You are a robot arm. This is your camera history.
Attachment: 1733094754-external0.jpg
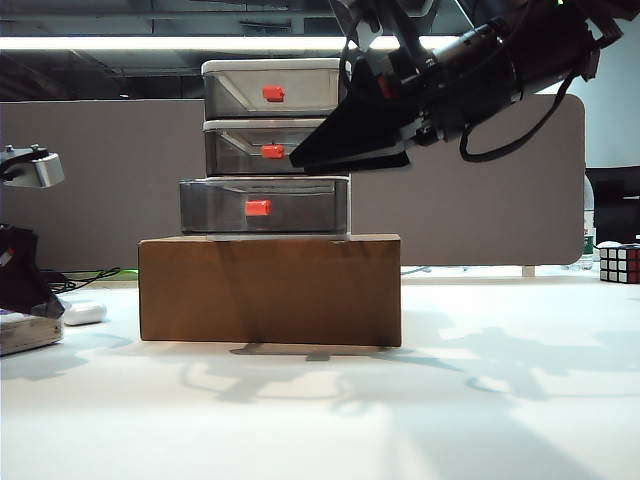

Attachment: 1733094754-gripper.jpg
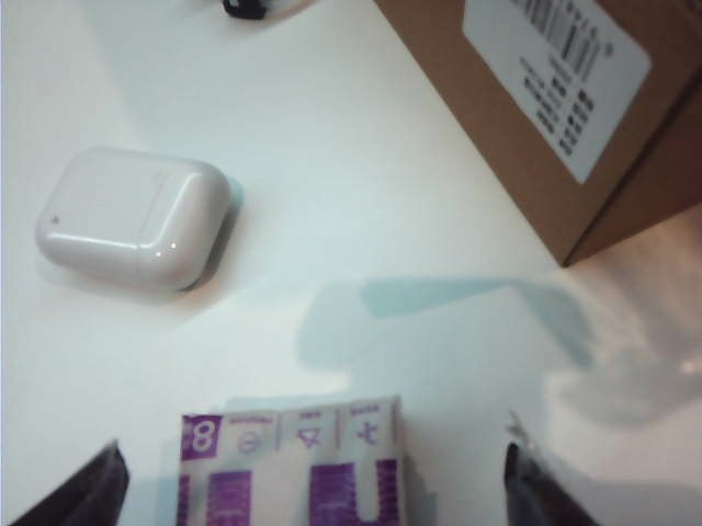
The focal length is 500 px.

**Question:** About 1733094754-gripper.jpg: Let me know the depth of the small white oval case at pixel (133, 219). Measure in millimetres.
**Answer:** Approximately 146 mm

